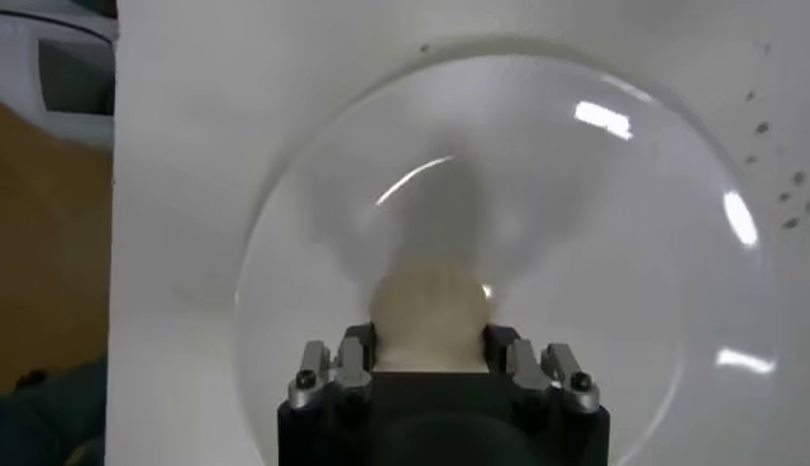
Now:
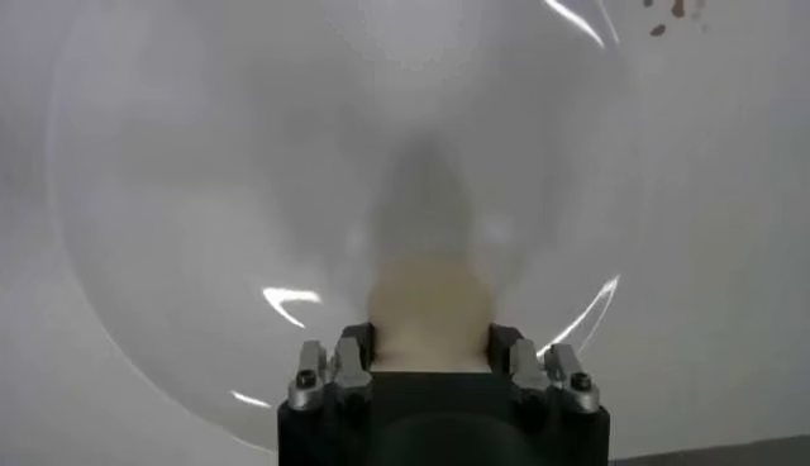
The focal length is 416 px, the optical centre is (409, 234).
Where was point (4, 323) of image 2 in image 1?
[161, 417]
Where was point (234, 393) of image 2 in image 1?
out of view
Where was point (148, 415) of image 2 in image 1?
out of view
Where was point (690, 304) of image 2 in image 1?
out of view
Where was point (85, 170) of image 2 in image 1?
[259, 306]
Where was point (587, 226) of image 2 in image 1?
[696, 400]
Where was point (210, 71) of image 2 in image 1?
[375, 225]
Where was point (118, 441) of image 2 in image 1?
out of view
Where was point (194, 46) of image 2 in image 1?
[365, 203]
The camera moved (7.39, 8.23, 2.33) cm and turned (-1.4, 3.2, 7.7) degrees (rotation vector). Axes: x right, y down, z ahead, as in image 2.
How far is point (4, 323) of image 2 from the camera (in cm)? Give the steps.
In image 1: (161, 417)
Lens distortion: small
Without the rotation = (161, 417) rotated by (1.4, -3.2, -7.7) degrees = (159, 445)
Disparity in x = 159 - 4 = 155 px
Pixels from centre = 159 - 409 = -250 px
Depth = (focal length * move right - pixels from centre * move ahead) / disparity = (416 * 7.39 - (-250) * 2.33) / 155 = (3074.24 - (-582.5)) / 155 = 3656.74 / 155 = 23.6 cm
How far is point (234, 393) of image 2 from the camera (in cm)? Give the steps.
In image 1: out of view, so can't triangulate
Estimated depth ~ 24.2 cm
